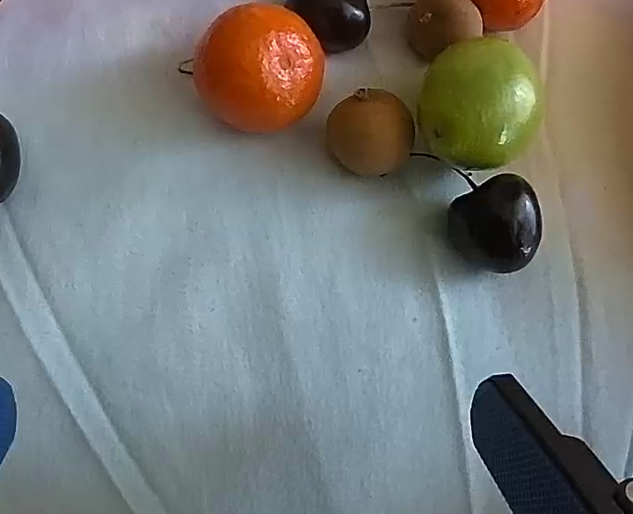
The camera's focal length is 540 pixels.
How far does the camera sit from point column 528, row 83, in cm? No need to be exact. About 14 cm.
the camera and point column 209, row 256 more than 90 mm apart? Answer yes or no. Yes
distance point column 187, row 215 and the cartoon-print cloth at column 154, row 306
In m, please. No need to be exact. Best guess: 0.03 m.
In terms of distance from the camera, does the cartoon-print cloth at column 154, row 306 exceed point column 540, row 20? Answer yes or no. No
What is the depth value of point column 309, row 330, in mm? 145 mm from the camera.
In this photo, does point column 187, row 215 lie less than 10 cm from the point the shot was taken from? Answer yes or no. No
